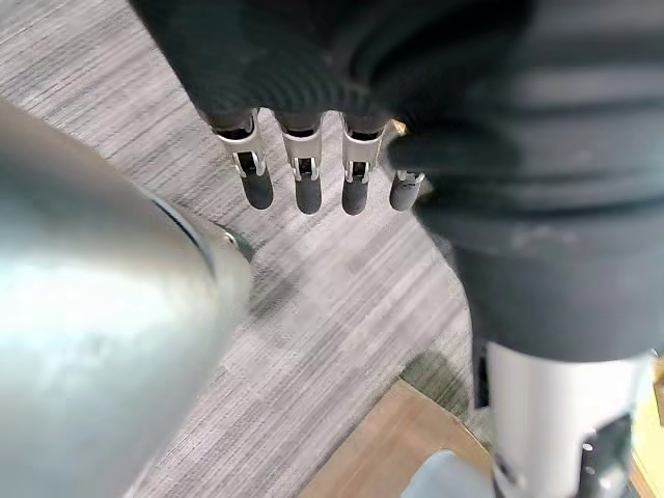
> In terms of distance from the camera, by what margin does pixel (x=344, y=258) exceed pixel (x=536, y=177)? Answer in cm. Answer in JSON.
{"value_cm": 56.1}
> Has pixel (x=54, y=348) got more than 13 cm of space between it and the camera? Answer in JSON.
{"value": false}
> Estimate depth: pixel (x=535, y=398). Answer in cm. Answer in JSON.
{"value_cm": 5.2}
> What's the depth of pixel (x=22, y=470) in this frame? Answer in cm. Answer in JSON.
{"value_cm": 7.8}
